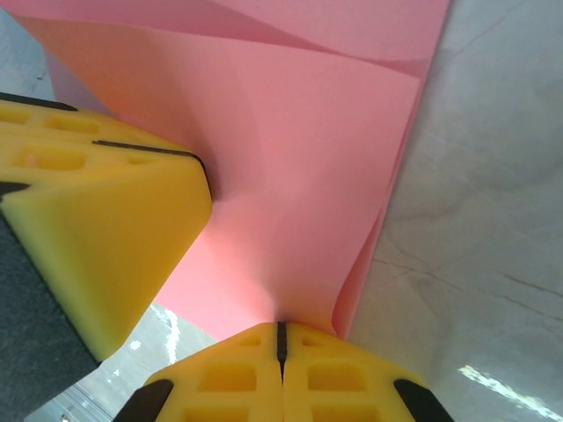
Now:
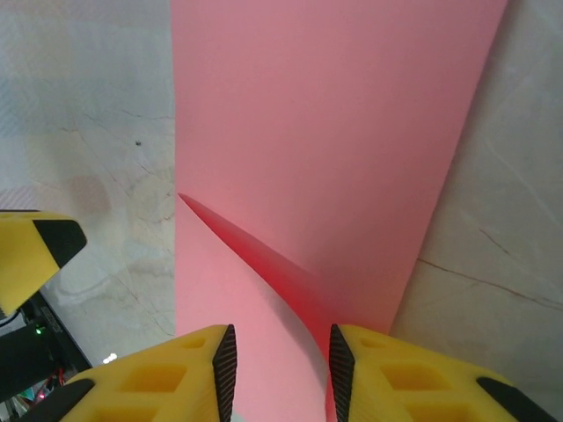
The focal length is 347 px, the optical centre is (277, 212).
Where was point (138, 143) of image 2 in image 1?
out of view
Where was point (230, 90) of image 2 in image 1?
out of view
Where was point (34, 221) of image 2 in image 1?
out of view
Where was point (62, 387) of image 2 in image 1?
on the gripper
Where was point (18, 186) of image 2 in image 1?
out of view
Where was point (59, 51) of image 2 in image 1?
out of view
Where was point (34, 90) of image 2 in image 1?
out of view
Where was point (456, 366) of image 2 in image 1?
on the gripper
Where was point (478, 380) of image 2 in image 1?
on the gripper
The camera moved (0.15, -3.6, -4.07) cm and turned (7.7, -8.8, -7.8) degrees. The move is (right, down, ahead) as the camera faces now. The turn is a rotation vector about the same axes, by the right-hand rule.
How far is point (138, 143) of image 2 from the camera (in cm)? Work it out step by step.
Same point in image 1: out of view, so can't triangulate
Depth by eye ≈ 15.4 cm
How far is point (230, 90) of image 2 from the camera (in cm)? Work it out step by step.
Same point in image 1: out of view, so can't triangulate
Depth by eye ≈ 10.7 cm
